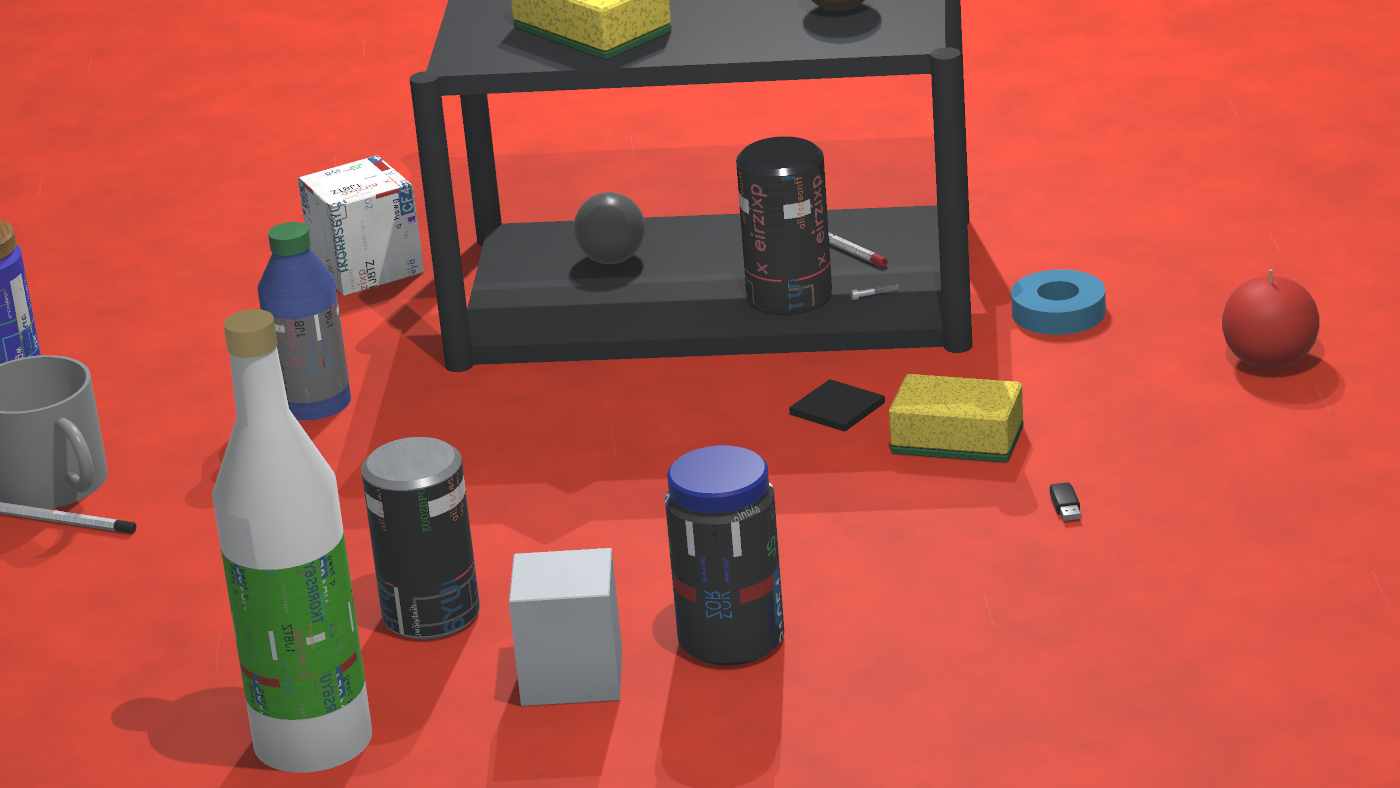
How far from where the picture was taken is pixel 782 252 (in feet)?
8.56

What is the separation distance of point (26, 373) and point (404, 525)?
1.383 ft

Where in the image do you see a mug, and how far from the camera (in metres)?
[48,432], 2.465 metres

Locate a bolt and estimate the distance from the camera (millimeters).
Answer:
[872,291], 2651 millimeters

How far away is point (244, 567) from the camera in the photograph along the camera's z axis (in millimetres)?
2109

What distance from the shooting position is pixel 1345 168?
282.6 centimetres

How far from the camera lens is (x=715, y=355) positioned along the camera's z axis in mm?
2622

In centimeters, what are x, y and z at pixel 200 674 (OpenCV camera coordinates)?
(-33.0, 18.5, 228.4)

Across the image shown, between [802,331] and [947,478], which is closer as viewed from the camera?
[947,478]

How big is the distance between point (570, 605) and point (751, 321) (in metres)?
0.50

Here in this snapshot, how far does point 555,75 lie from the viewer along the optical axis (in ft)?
8.26

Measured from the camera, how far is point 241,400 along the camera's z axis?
207.6 cm

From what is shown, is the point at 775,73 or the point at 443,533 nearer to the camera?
the point at 443,533

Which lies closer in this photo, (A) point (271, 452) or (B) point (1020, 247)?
(A) point (271, 452)

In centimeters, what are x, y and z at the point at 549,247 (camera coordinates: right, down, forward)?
(-12.1, -11.7, 277.2)

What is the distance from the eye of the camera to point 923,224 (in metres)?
2.76

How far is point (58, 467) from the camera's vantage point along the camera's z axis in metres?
2.48

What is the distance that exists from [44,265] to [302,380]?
0.39 meters

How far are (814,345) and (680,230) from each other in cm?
21.8
